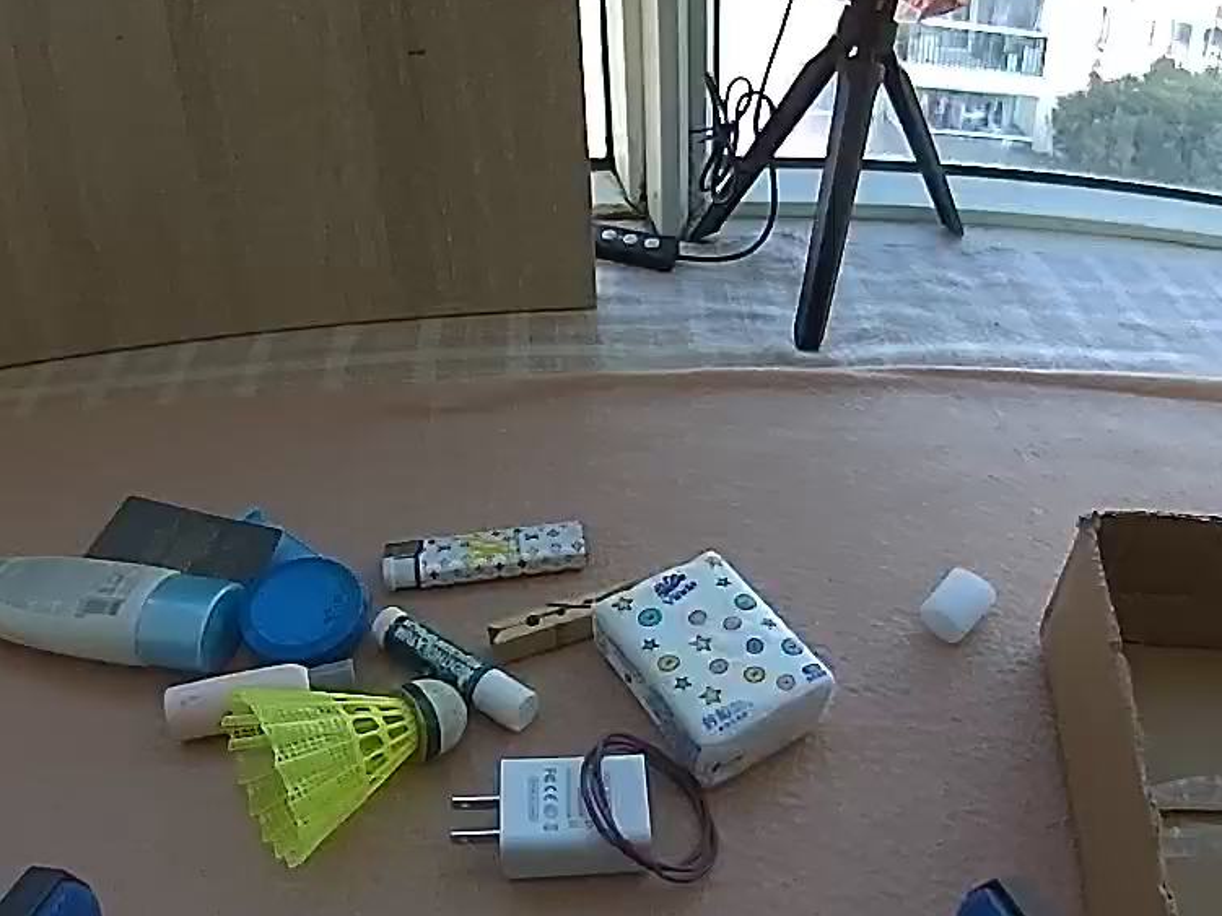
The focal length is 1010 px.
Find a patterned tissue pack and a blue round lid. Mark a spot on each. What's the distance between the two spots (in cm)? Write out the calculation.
Patterned tissue pack: at (716, 666), depth ≈ 32.5 cm
Blue round lid: at (305, 609), depth ≈ 37.3 cm
Difference across the image ≈ 14.7 cm
Depth difference = 37.3 - 32.5 = 4.8 cm
Total distance = √(difference across the image² + depth difference²) = √(14.7² + 4.8²) = 15.5 cm
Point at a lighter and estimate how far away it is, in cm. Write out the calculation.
Location: (488, 557)
Opposite edges: (382, 569), (587, 544)
Span in pixels = √((587 - 382)² + (569 - 544)²) = 207 px
Physical span ≈ 8.1 cm
Depth = focal length × physical span / span in pixels = 1010 × 8.1 / 207 = 39.5 cm
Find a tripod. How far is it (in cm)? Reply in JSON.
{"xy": [863, 113], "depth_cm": 44.9}
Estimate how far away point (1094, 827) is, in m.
0.277
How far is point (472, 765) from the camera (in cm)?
33.9
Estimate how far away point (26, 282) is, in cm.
52.3
